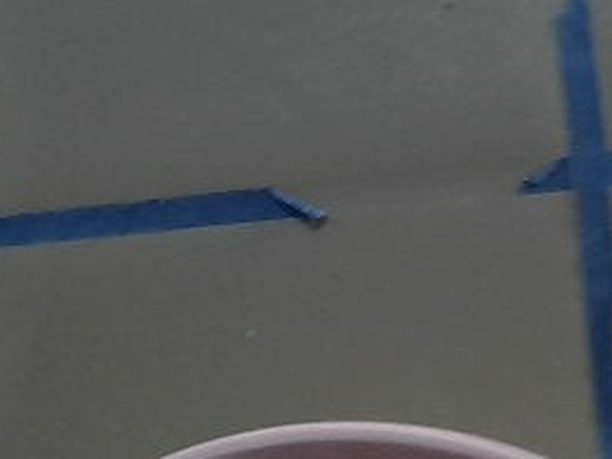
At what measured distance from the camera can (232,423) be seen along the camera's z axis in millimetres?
311

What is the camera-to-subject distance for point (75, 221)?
0.327 meters

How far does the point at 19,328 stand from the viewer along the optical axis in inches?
12.75

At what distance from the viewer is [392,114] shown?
0.318 metres

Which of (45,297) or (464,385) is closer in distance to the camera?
(464,385)

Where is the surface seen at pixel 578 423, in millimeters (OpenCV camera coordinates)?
(75, 54, 298)

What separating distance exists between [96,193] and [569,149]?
0.140 meters

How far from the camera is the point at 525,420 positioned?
0.983 feet

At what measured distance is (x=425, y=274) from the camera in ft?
1.017

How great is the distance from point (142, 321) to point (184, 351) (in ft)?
0.052

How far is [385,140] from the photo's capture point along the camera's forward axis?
31.7 centimetres

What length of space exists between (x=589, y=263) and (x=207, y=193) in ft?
0.367

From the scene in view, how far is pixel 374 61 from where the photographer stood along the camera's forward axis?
321 mm

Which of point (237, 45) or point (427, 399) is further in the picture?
point (237, 45)

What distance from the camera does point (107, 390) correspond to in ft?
1.041

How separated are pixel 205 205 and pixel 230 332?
3.9cm

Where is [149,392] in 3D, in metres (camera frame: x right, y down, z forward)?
(-0.047, 0.049, 0.315)

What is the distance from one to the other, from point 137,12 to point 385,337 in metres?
0.125

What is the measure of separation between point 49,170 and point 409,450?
0.154 m

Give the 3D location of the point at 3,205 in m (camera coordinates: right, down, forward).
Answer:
(-0.094, -0.008, 0.331)
